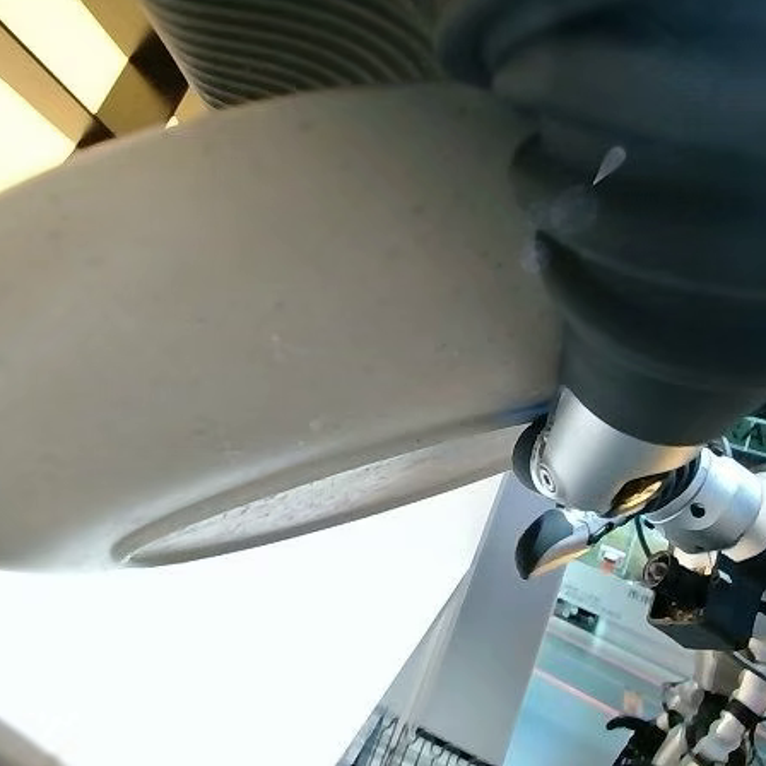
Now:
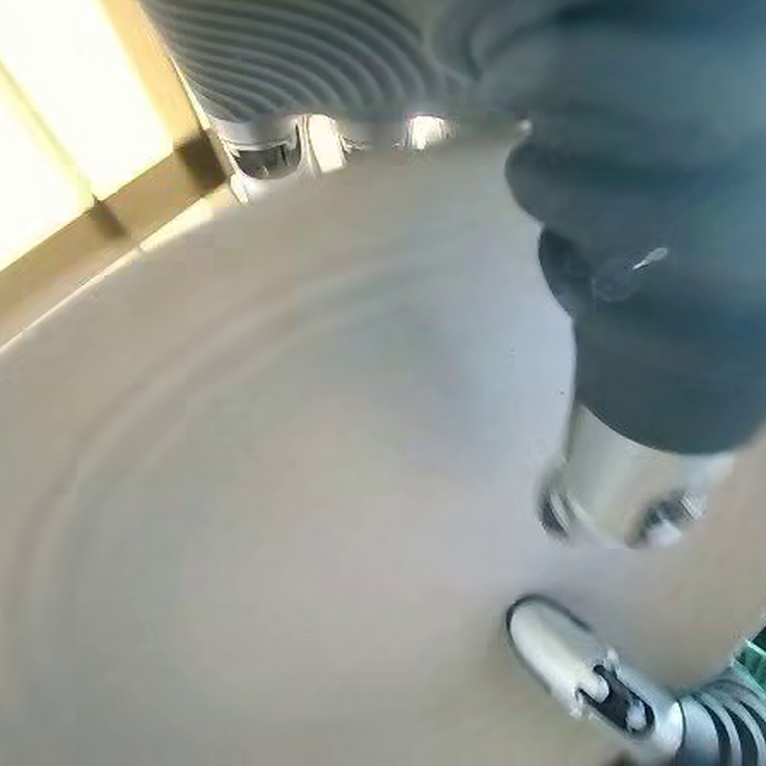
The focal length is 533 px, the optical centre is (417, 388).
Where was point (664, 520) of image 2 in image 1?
on the gripper
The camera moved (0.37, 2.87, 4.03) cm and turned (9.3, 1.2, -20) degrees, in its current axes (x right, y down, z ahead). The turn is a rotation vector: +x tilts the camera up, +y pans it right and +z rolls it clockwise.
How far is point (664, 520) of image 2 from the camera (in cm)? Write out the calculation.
Match in image 1: it moves with the camera, so can't triangulate
Depth by eye ≈ 10.7 cm
